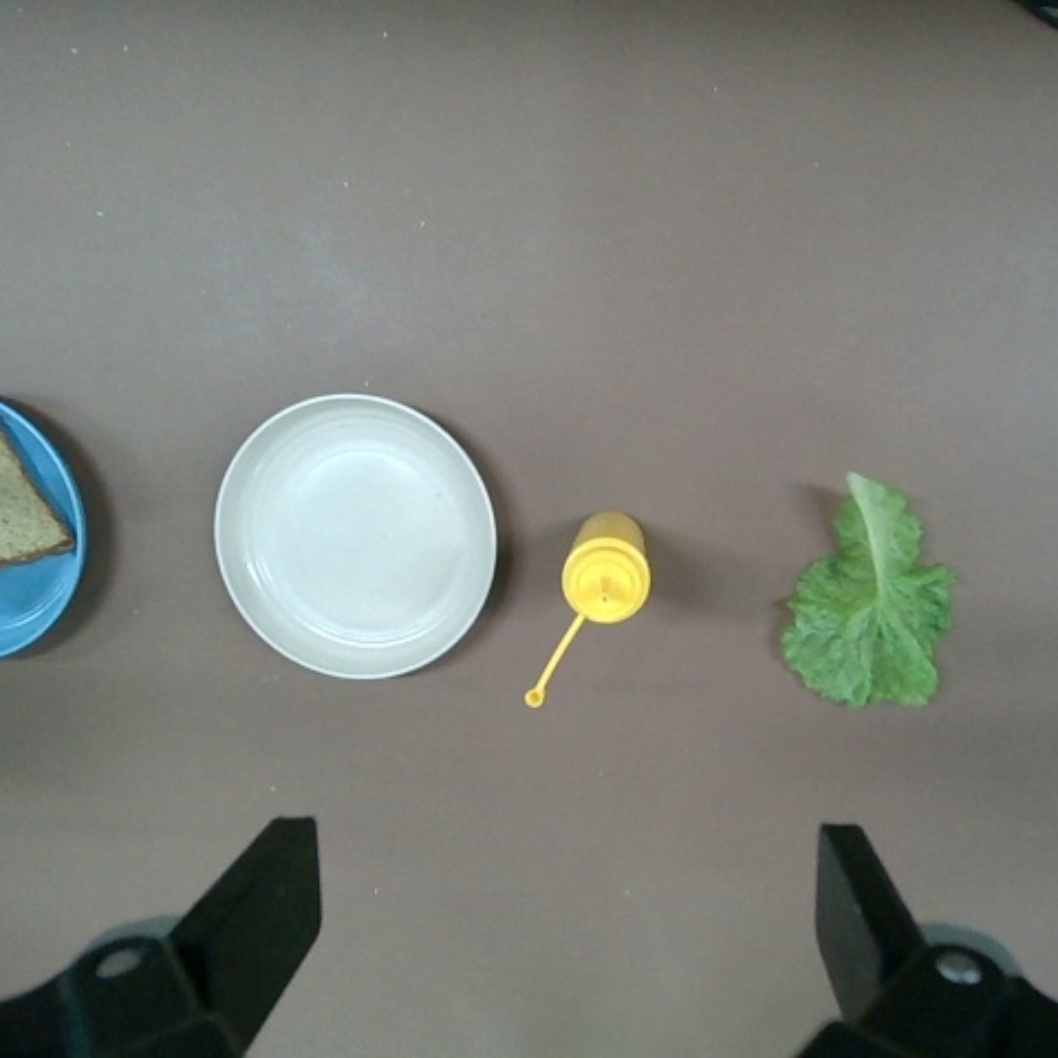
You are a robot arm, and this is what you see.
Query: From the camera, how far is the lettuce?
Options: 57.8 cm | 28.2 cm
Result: 57.8 cm
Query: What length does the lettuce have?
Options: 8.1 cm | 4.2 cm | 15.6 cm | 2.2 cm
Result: 15.6 cm
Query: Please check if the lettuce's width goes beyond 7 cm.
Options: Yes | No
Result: Yes
